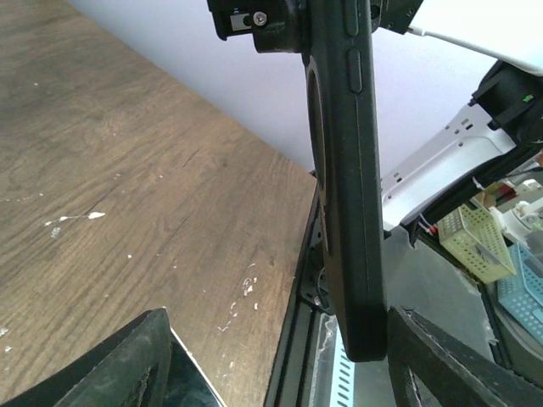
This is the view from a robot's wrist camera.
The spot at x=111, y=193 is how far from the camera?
It's 17.8 inches away.
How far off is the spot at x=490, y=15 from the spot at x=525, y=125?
Roughly 5.7 inches.
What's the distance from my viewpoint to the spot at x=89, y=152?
It's about 18.7 inches away.
